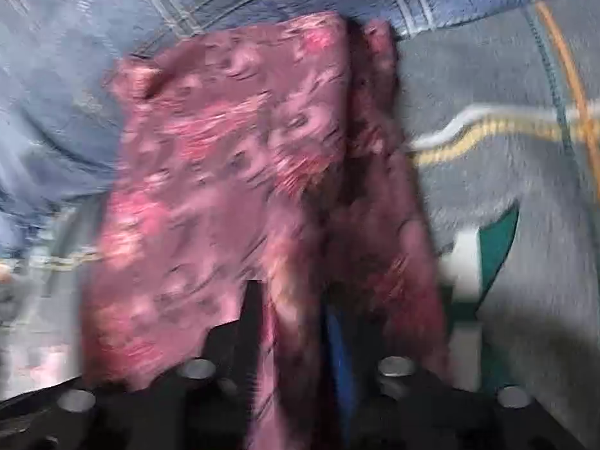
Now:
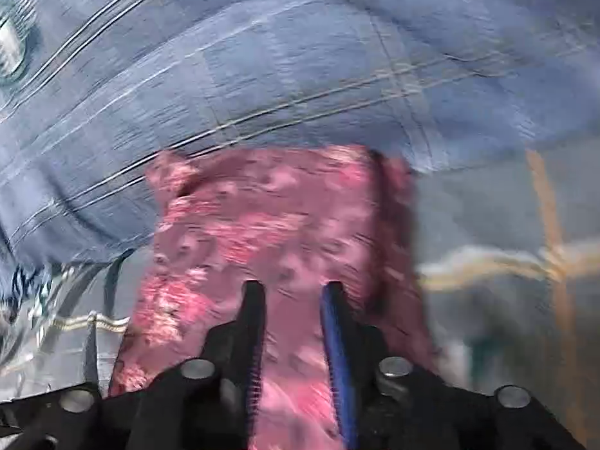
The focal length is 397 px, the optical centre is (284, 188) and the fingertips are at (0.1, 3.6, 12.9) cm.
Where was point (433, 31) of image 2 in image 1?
out of view
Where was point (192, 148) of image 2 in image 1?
[155, 50]
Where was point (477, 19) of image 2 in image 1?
out of view
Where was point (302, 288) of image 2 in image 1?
[257, 172]
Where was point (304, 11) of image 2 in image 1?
out of view
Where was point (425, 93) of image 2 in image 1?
out of view
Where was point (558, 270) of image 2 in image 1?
[584, 129]
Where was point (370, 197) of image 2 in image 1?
[336, 59]
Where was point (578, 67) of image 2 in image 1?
out of view
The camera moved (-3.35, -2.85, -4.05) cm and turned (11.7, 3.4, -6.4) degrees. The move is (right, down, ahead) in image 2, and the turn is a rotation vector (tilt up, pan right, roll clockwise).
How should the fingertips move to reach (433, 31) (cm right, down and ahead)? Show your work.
Match in image 1: out of view, so can't triangulate
Estimated depth ≈ 24.0 cm
Right of the camera ≈ 10.1 cm
Down from the camera ≈ -10.6 cm
Offset = (right, down, depth) - fingertips = (10.1, -10.6, 24.0) - (0.1, 3.6, 12.9) = (10.0, -14.2, 11.1) cm
Between the fingers? no
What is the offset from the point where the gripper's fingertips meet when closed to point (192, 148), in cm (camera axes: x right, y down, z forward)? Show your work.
Match in image 1: (155, 50)
Lens distortion: too large to triangulate
Estimated depth ≈ 35.7 cm
Right of the camera ≈ -8.5 cm
Down from the camera ≈ -3.6 cm
Offset = (right, down, depth) - fingertips = (-8.5, -3.6, 35.7) - (0.1, 3.6, 12.9) = (-8.6, -7.2, 22.8) cm
Between the fingers? no
